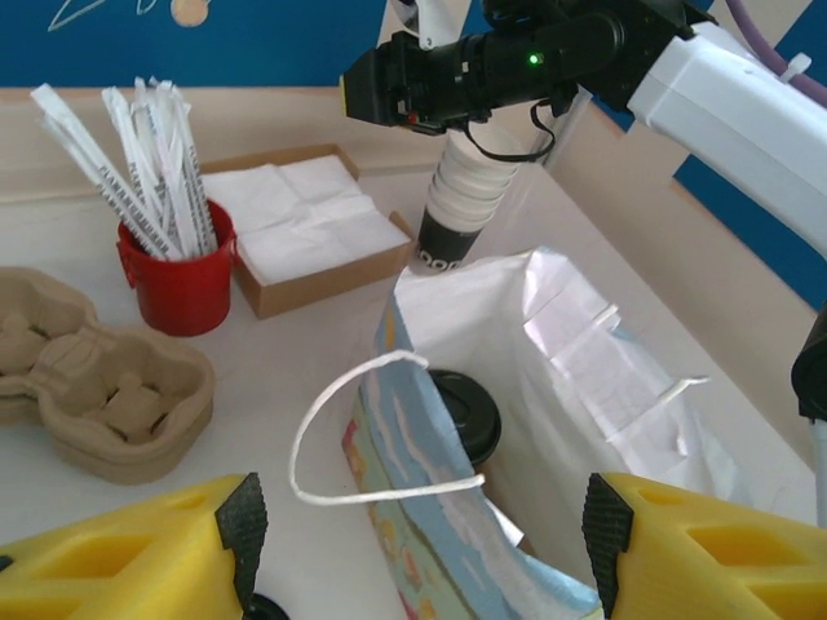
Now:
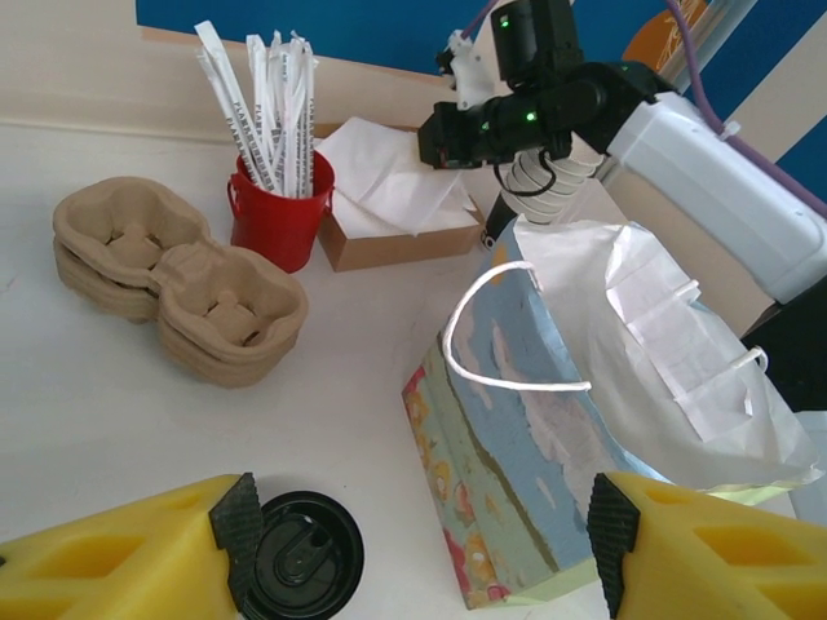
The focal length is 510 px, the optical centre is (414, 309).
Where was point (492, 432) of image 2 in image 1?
[415, 504]
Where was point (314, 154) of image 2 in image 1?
[208, 203]
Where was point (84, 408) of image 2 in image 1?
out of view
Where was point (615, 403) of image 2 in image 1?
[554, 439]
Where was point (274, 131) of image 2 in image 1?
[157, 187]
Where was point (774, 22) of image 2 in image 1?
out of view
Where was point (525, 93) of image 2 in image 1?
moved
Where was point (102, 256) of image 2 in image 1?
out of view
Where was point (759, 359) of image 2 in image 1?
[689, 390]
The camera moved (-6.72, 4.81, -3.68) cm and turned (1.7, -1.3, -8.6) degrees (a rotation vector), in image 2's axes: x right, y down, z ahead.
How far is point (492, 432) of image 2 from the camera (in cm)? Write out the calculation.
Same point in image 1: (415, 504)
Lens distortion: small
Corrected for the turn = (415, 504) rotated by (-1.7, 1.3, 8.6) degrees = (396, 520)
Parallax in x = 396 - 492 = -96 px
Pixels from centre = 396 - 414 = -18 px
Depth = (focal length * move right - pixels from centre * move ahead) / parallax = (510 * (-6.72) - (-18) * (-3.68)) / (-96) = (-3427.2 - 66.24) / (-96) = -3493.44 / (-96) = 36.4 cm
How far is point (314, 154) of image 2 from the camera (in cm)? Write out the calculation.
Same point in image 1: (208, 203)
Lens distortion: small
Corrected for the turn = (208, 203) rotated by (-1.7, 1.3, 8.6) degrees = (239, 191)
Parallax in x = 239 - 314 = -75 px
Pixels from centre = 239 - 414 = -175 px
Depth = (focal length * move right - pixels from centre * move ahead) / parallax = (510 * (-6.72) - (-175) * (-3.68)) / (-75) = (-3427.2 - 644) / (-75) = -4071.2 / (-75) = 54.3 cm
